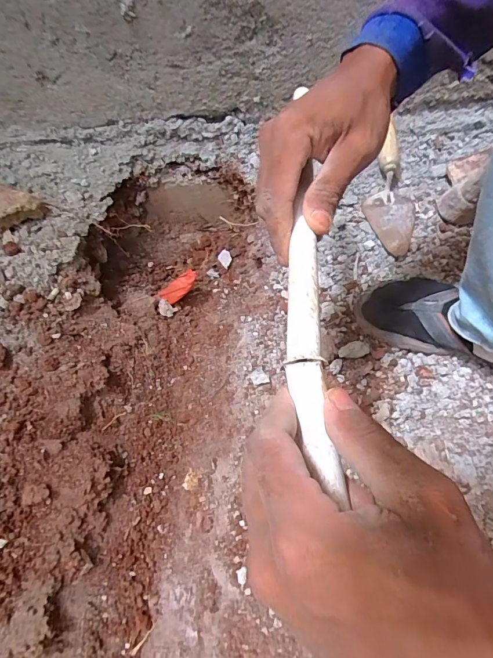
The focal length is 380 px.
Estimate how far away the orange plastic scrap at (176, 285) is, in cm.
70.9
